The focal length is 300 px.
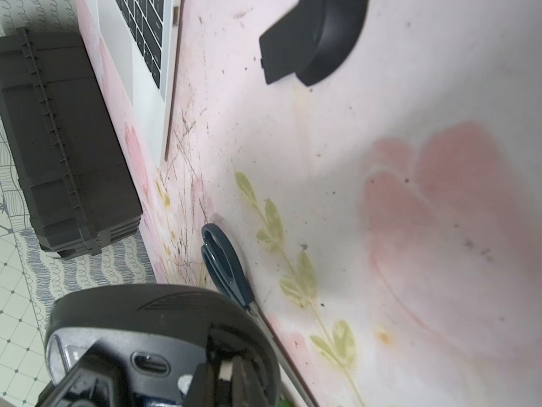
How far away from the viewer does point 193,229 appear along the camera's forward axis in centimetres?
30.3

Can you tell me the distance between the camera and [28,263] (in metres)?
0.573

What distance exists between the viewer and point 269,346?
0.360 ft

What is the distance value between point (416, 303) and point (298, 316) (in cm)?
8.0

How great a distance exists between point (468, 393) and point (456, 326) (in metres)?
0.023

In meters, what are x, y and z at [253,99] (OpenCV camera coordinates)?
(-0.011, -0.050, 0.157)

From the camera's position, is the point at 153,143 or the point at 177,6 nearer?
the point at 177,6

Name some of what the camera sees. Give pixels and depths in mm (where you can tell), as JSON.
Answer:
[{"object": "small dark grey oval mouse", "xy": [120, 312], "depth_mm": 100}, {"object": "tiny pale receiver", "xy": [224, 371]}]

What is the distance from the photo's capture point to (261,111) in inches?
6.08

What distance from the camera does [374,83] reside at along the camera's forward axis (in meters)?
0.103

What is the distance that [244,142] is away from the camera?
0.575 ft

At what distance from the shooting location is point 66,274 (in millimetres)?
606

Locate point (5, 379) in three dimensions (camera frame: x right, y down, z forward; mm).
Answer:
(-533, 331, 506)

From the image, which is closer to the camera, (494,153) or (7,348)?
(494,153)

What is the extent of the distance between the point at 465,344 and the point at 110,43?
1.374ft

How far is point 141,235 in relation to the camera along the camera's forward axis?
658mm

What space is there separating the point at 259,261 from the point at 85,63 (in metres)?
0.600
